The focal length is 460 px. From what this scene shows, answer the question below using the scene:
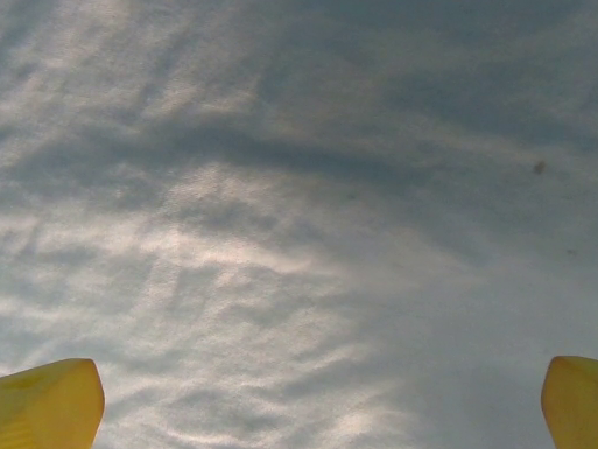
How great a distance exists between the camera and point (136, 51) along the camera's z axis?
148 millimetres

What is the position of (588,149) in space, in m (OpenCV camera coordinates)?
(0.082, -0.021, 0.125)

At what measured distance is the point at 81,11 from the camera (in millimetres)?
149

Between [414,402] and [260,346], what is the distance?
0.056 metres

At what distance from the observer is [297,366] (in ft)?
0.526

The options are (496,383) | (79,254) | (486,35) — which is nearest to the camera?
(486,35)

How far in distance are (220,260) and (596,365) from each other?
11.2cm

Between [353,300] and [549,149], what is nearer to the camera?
[549,149]

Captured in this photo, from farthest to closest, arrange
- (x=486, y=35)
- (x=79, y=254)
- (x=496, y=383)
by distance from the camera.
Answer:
(x=79, y=254)
(x=496, y=383)
(x=486, y=35)

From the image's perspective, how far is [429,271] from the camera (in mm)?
143

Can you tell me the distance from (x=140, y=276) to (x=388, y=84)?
10.8 centimetres

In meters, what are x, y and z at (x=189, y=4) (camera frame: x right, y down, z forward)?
(-0.034, -0.069, 0.141)

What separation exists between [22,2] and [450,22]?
0.139 meters

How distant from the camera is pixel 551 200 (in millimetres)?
130

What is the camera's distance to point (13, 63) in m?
0.158

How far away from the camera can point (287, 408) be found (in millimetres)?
165

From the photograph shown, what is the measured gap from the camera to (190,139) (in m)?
0.150

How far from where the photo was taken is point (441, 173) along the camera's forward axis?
0.444ft

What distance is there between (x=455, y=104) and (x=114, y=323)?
142 mm

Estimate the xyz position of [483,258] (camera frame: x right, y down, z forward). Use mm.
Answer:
(56, 10, 138)

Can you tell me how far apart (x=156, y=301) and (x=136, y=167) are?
4.9cm

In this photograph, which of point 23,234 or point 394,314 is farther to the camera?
point 23,234

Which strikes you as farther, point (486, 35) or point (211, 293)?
point (211, 293)
